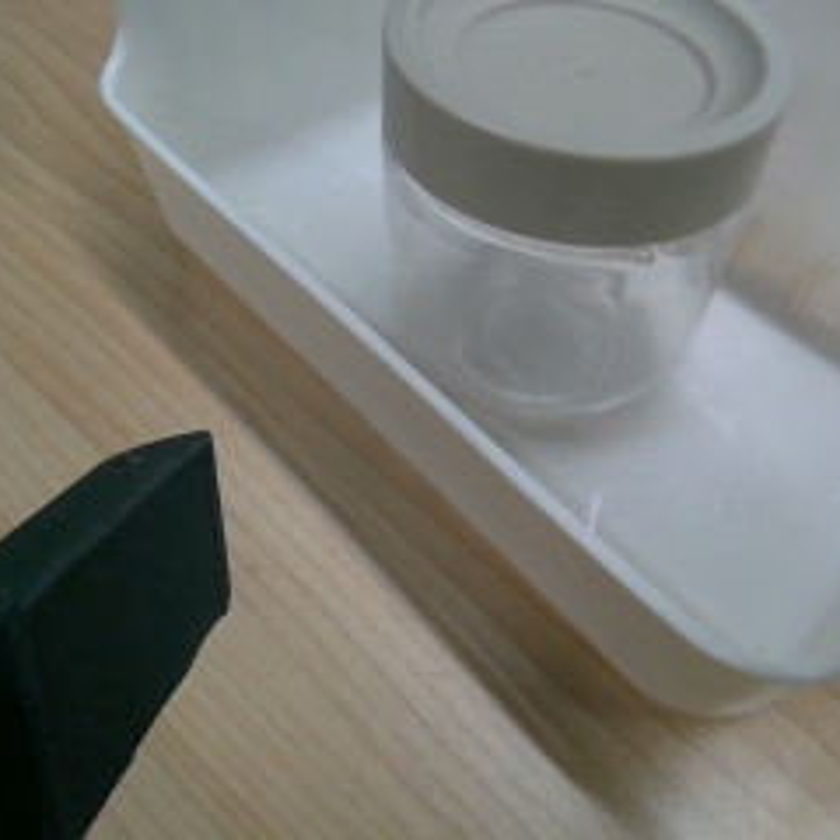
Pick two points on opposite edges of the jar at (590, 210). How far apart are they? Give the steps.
Actual size ≈ 7.1 cm
Endpoints: (390, 210), (743, 210)
Size in pixels = 743 − 390 = 353 px
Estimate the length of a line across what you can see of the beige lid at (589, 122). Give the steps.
Actual size ≈ 7.0 cm
Endpoints: (386, 122), (775, 122)
Size in pixels = 775 − 386 = 389 px
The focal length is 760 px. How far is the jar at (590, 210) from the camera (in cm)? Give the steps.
Depth = focal length × actual size / size in pixels = 760 × 7.1 / 353 = 15.3 cm
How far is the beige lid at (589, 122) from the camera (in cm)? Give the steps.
Depth = focal length × actual size / size in pixels = 760 × 7.0 / 389 = 13.7 cm
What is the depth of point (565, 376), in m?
0.177
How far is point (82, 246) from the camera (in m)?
0.230
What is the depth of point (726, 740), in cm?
15.8
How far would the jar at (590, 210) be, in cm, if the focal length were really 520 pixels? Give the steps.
Depth = focal length × actual size / size in pixels = 520 × 7.1 / 353 = 10.5 cm
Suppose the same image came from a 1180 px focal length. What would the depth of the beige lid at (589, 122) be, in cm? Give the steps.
Depth = focal length × actual size / size in pixels = 1180 × 7.0 / 389 = 21.2 cm
